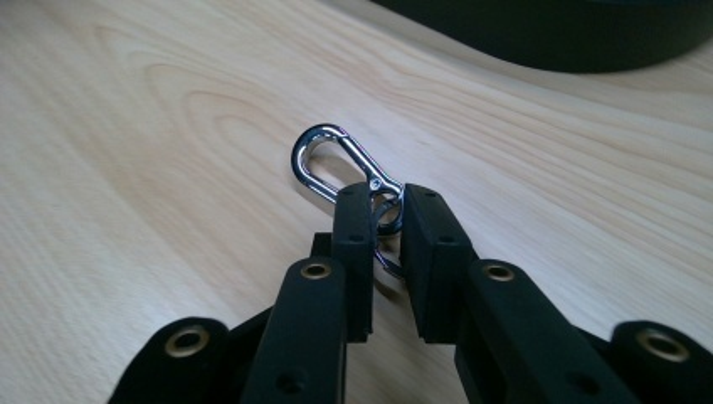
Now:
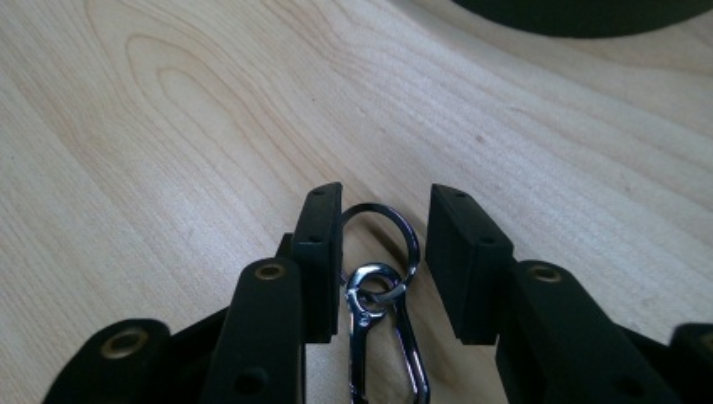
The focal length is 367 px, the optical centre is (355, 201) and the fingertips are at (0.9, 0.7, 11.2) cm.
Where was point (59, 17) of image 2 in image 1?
[119, 82]
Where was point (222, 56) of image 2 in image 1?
[280, 103]
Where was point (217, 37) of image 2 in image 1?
[274, 89]
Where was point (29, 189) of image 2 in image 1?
[71, 234]
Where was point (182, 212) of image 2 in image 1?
[243, 245]
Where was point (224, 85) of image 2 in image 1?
[283, 126]
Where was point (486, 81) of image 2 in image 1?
[532, 110]
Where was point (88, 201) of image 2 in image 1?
[137, 242]
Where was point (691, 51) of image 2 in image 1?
[701, 78]
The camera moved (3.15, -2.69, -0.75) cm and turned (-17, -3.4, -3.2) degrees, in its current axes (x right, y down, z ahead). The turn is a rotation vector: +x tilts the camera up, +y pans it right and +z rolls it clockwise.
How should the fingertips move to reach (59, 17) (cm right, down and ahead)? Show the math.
Same point in image 1: (119, 82)
Lens distortion: small
With the camera's turn undone = (119, 82) rotated by (17, 3.4, 3.2) degrees = (125, -63)
Disparity in y = -63 - 17 = -80 px
Pixels from centre = -63 - 201 = -264 px
Depth = (focal length · move down - pixels from centre · move ahead) / disparity = (367 · (-2.69) - (-264) · (-0.75)) / (-80) = (-987.23 - 198) / (-80) = -1185.23 / (-80) = 14.8 cm
Right of the camera ≈ -12.1 cm
Down from the camera ≈ -7.5 cm
From the fingertips = (right, down, depth) - fingertips = (-12.1, -7.5, 14.8) - (0.9, 0.7, 11.2) = (-13.0, -8.2, 3.6) cm
Between the fingers? no
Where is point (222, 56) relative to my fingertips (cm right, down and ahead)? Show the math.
Same point in image 1: (280, 103)
Lens distortion: small
With the camera's turn undone = (280, 103) rotated by (17, 3.4, 3.2) degrees = (303, -30)
Disparity in y = -30 - 56 = -86 px
Pixels from centre = -30 - 201 = -231 px
Depth = (focal length · move down - pixels from centre · move ahead) / disparity = (367 · (-2.69) - (-231) · (-0.75)) / (-86) = (-987.23 - 173.25) / (-86) = -1160.48 / (-86) = 13.5 cm
Right of the camera = (x - centre x) · depth / focal length = (222 - 355) · 13.5 / 367 = -4.9 cm
Down from the camera = (y - centre y) · depth / focal length = (56 - 201) · 13.5 / 367 = -5.3 cm
From the fingertips = (right, down, depth) - fingertips = (-4.9, -5.3, 13.5) - (0.9, 0.7, 11.2) = (-5.8, -6.0, 2.3) cm
Between the fingers? no
